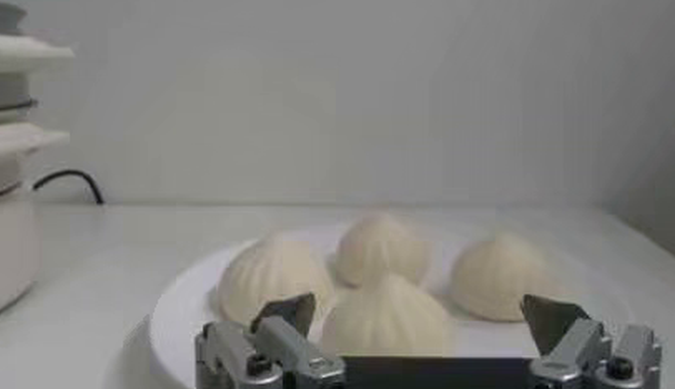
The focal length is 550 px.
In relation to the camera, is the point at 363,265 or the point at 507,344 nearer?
the point at 507,344

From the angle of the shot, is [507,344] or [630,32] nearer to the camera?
[507,344]

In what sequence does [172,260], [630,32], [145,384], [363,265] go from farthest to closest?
[630,32] → [172,260] → [363,265] → [145,384]

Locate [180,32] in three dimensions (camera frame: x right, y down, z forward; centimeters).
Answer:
(-18.7, -19.5, 67.8)

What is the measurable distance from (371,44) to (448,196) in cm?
21.4

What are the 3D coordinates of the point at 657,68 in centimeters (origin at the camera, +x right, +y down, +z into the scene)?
(39.5, -15.5, 63.7)

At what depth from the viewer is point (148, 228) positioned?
62.4 cm

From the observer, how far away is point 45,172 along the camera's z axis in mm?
743

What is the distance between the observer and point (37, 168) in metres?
0.743

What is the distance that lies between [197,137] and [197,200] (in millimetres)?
82

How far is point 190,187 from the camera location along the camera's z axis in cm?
72.8

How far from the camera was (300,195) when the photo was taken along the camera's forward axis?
71.5 centimetres

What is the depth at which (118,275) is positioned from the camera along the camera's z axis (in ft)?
1.622

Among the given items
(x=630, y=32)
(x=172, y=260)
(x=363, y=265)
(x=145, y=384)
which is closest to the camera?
(x=145, y=384)

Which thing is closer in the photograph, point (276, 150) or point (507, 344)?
point (507, 344)

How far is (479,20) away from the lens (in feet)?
2.100

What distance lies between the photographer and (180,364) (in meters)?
0.303

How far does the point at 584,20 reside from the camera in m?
0.629

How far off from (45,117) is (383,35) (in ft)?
1.419

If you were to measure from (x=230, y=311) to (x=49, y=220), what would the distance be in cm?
39.3

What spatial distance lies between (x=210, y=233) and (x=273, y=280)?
0.238 meters

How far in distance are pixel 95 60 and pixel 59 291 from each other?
34.4 cm

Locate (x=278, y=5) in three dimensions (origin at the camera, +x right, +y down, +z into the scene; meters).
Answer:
(-0.069, -0.224, 0.658)
